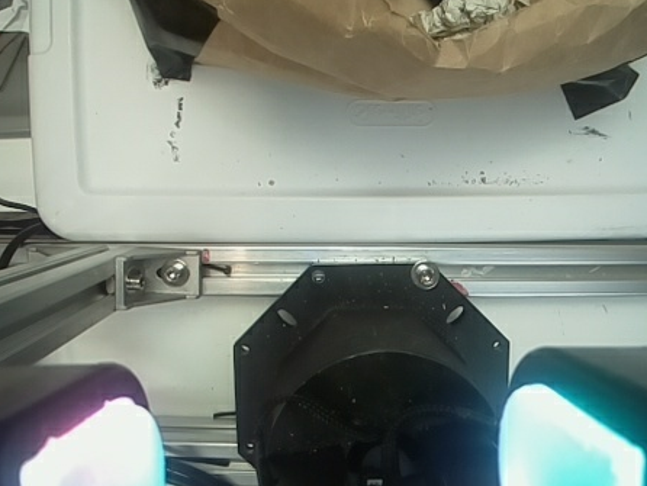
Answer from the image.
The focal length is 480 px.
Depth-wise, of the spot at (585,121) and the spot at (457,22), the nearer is the spot at (457,22).
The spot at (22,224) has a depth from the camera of 26.8 cm.
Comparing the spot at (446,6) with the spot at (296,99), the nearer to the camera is the spot at (446,6).
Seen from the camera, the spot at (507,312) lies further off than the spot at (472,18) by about 5.8 cm.
